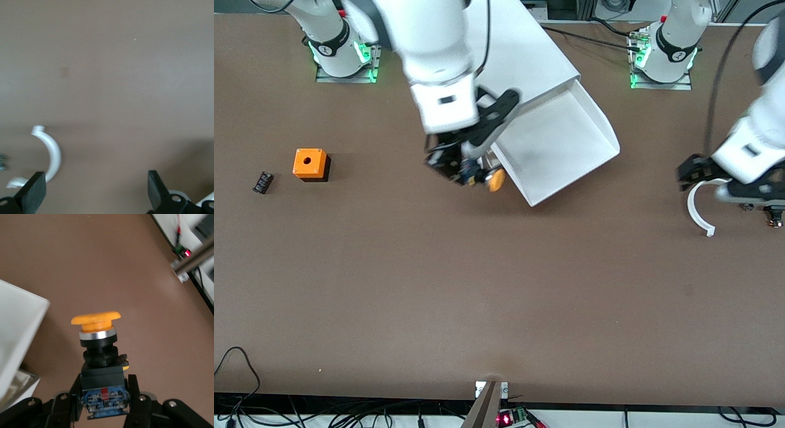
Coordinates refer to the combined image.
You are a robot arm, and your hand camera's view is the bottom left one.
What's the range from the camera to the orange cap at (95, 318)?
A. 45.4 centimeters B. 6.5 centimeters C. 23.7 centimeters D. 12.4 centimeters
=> D
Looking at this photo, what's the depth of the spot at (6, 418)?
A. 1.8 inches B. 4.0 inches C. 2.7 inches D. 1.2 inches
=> B
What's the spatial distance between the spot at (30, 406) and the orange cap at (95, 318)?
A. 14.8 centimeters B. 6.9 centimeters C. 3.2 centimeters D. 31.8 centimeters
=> B
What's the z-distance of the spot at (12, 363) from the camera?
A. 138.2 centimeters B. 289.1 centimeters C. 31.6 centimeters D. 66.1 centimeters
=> C
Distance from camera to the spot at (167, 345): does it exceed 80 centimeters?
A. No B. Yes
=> A
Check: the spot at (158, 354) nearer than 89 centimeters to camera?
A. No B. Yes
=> B
